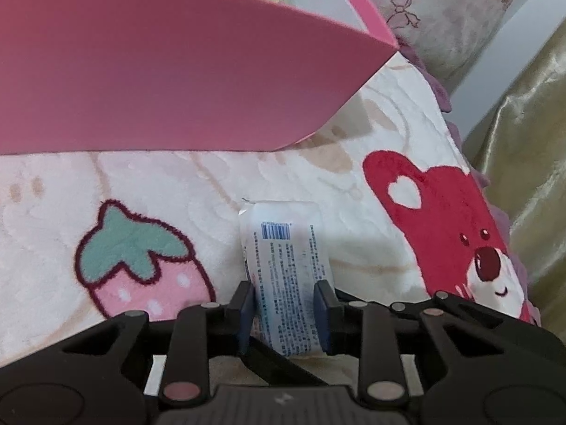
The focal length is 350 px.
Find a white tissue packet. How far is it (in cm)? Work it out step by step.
Position in the image: (284, 281)
Endpoints: (276, 201), (303, 354)
Size in the image = sqrt((303 - 276)**2 + (354 - 201)**2) = 155 px
Actual size ~ 7.5 cm
Depth = focal length * actual size / size in the image = 350 * 7.5 / 155 = 16.9 cm
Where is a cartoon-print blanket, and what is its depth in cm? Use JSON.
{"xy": [13, 248], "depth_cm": 13.2}
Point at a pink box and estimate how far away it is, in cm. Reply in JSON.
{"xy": [129, 71], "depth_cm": 13.1}
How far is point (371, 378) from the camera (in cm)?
6.5
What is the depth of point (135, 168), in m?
0.184
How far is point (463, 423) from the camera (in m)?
0.047
